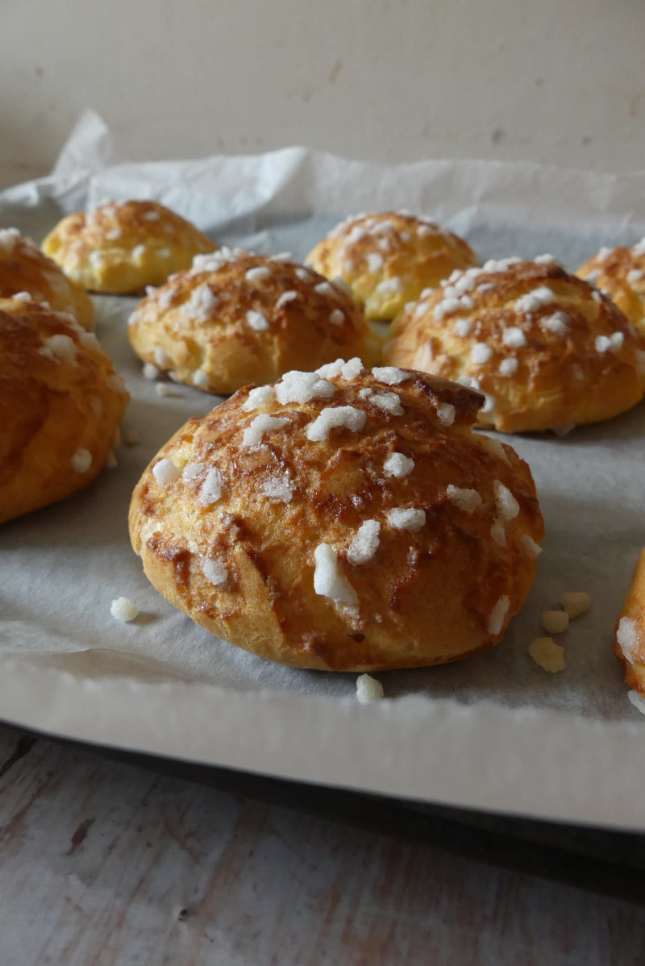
Any idea how far the spot at pixel <572, 581> is from the golden brown crust near <329, 508> (cm)?
4.1
Work out how far the spot at pixel <292, 505> is from the spot at pixel <255, 528>. Report lengths in cm.
0.6
please estimate depth for the golden brown crust near <329, 508>
Report lengths in cm.
14.9
Give me the range from the camera to the spot at pixel <641, 662>. Report lengths in cm.
14.3
